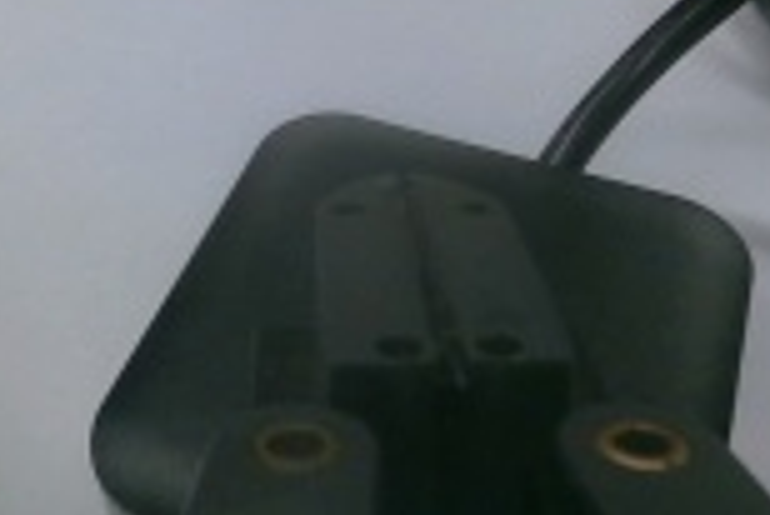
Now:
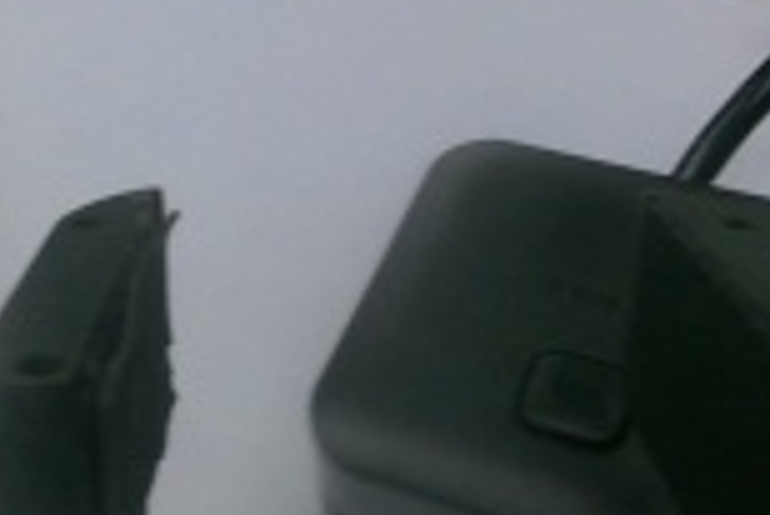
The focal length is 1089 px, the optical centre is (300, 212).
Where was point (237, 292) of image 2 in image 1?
[68, 275]
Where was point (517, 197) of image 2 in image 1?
[355, 183]
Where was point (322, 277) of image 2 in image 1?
[164, 259]
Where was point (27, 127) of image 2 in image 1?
out of view
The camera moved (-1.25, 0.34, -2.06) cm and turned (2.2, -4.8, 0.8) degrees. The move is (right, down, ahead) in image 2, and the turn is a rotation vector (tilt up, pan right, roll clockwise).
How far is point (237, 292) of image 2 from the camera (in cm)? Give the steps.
Same point in image 1: (68, 275)
Lens distortion: small
With the camera's turn undone = (68, 275) rotated by (-2.2, 4.8, -0.8) degrees = (163, 318)
Shift in x = 163 - 237 = -74 px
Pixels from centre = 163 - 300 = -137 px
Depth = (focal length · move right - pixels from centre · move ahead) / shift = (1089 · (-1.25) - (-137) · (-2.06)) / (-74) = (-1361.25 - 282.22) / (-74) = -1643.47 / (-74) = 22.2 cm
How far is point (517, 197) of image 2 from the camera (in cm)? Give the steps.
Same point in image 1: (355, 183)
Lens distortion: small
With the camera's turn undone = (355, 183) rotated by (-2.2, 4.8, -0.8) degrees = (447, 223)
Shift in x = 447 - 517 = -70 px
Pixels from centre = 447 - 300 = 147 px
Depth = (focal length · move right - pixels from centre · move ahead) / shift = (1089 · (-1.25) - 147 · (-2.06)) / (-70) = (-1361.25 - (-302.82)) / (-70) = -1058.43 / (-70) = 15.1 cm
